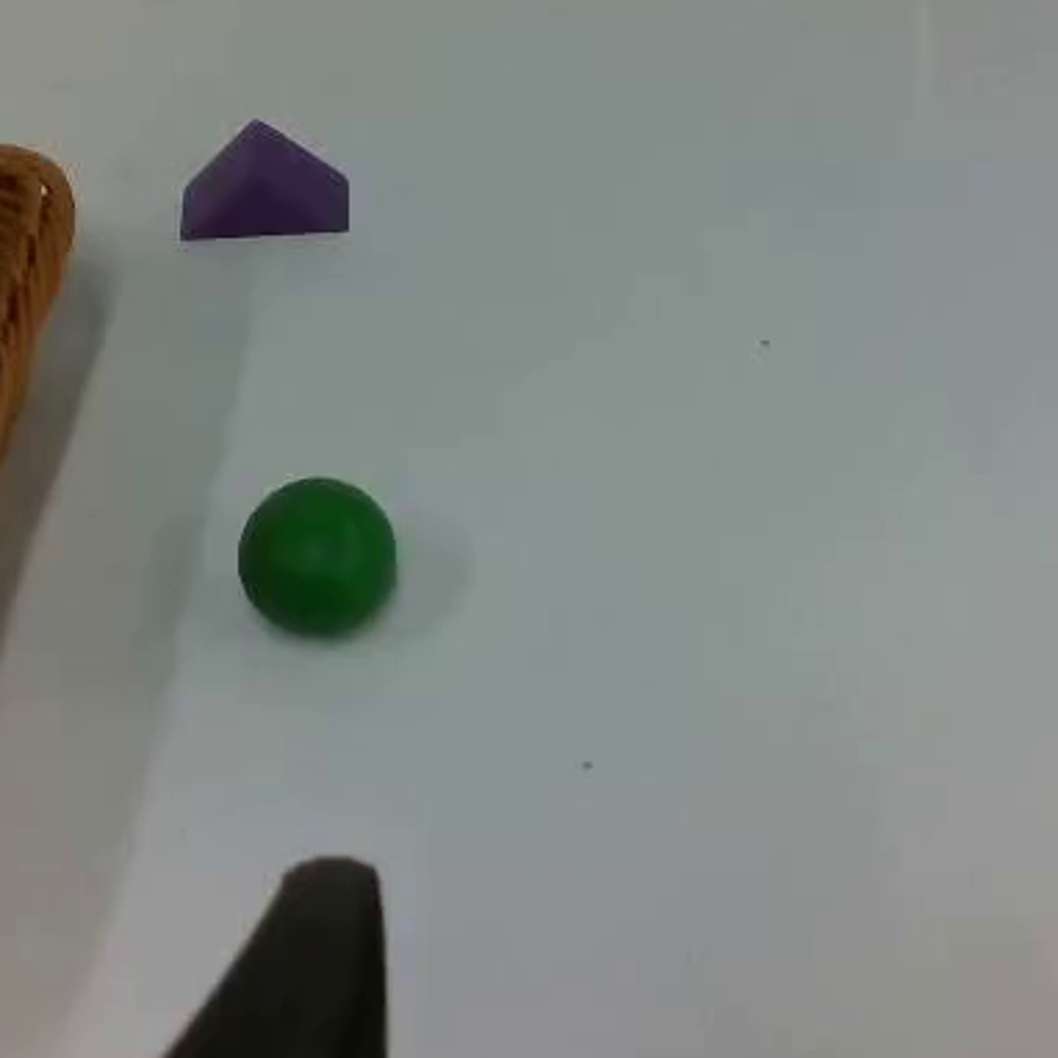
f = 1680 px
**Could you estimate how far the block is from the camera? Give it in cm. Leave out the unit.**
57.3

**Edge to edge, how wide is the block? Give it in cm. Leave out the unit.**
3.8

**What's the physical length of the block? Give it in cm. Leave out the unit.**
5.6

**how far away is the green ball from the camera in this shot
Give it in cm. Leave out the unit.**
44.7

